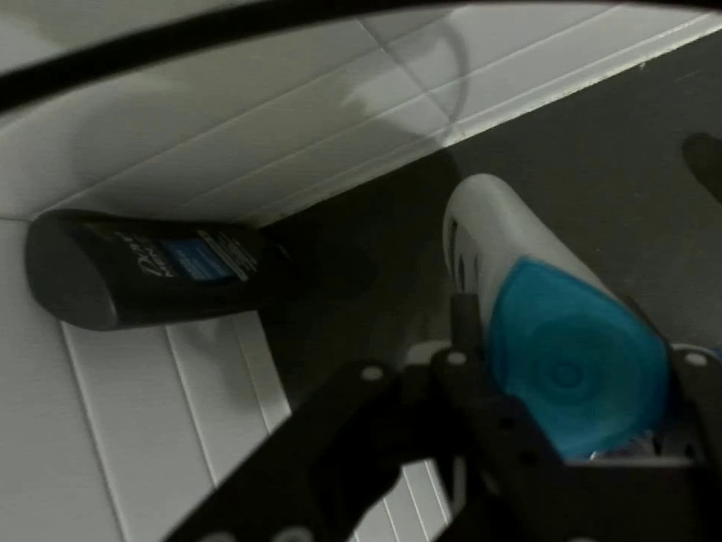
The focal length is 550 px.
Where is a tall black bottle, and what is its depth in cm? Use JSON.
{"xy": [165, 263], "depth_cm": 34.8}
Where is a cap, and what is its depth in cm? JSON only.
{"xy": [570, 369], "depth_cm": 13.4}
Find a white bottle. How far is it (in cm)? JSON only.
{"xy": [507, 226], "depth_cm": 19.0}
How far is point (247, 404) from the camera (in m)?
0.439
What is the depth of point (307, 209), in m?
0.489
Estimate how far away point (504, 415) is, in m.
0.097
